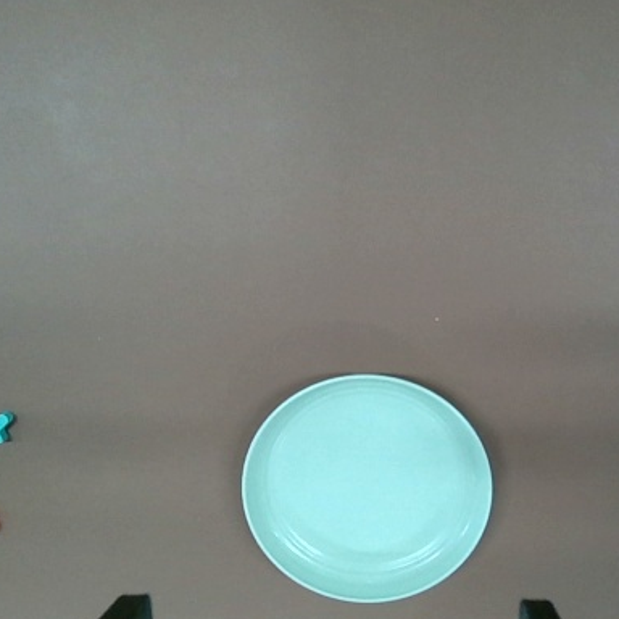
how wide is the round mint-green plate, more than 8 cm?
Yes.
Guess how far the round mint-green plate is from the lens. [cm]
Roughly 51.5 cm.
